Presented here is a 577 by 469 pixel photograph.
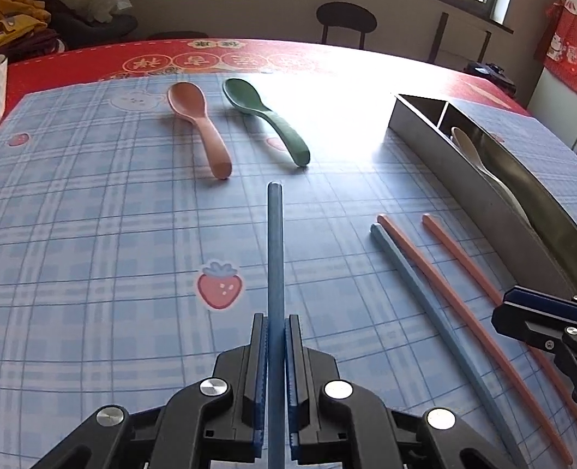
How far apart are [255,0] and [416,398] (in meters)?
1.336

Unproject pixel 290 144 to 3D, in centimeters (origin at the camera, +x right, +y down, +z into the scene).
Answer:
(0.2, -7.2, 26.6)

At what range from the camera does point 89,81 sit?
35.3cm

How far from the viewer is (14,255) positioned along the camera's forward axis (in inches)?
6.38

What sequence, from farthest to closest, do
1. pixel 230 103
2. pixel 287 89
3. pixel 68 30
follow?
1. pixel 68 30
2. pixel 287 89
3. pixel 230 103

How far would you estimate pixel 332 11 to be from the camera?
43.18 inches

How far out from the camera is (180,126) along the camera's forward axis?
0.289m

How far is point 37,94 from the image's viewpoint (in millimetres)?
320

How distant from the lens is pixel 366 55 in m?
0.595

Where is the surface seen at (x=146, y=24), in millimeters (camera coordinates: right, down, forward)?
(-517, -786, 992)

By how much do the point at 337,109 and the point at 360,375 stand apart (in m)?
0.301

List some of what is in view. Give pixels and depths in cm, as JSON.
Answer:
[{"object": "stool", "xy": [346, 21], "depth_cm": 112.5}, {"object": "green spoon", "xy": [271, 119], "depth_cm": 28.0}, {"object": "pink spoon", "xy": [200, 128], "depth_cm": 25.5}, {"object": "blue chopstick", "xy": [275, 256], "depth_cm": 13.6}]

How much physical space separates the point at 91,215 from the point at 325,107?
27.4 centimetres

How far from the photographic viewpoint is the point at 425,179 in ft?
0.956

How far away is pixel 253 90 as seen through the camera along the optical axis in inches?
13.01

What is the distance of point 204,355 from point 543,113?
2.158 metres

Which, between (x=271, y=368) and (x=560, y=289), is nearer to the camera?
(x=271, y=368)

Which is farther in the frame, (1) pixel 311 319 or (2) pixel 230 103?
(2) pixel 230 103
